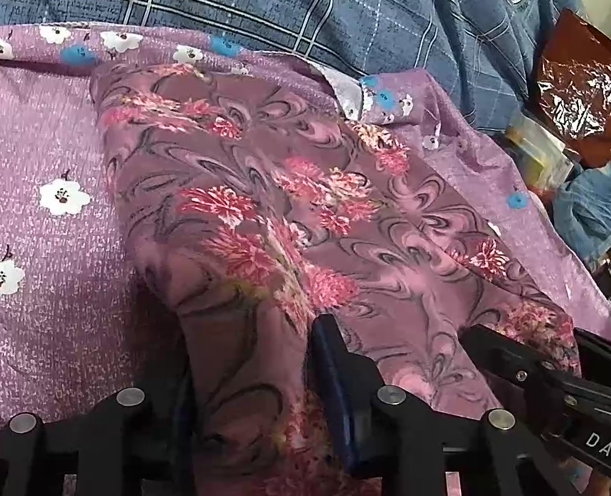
How far is the surface at x=551, y=407 from me, looking through this camera? -> Approximately 14.6 centimetres.
Please report the distance between the lens and the surface at x=158, y=228. -> Approximately 10.5 centimetres.
Distance of the surface at x=227, y=295 from the lens? -> Approximately 9.1 centimetres.
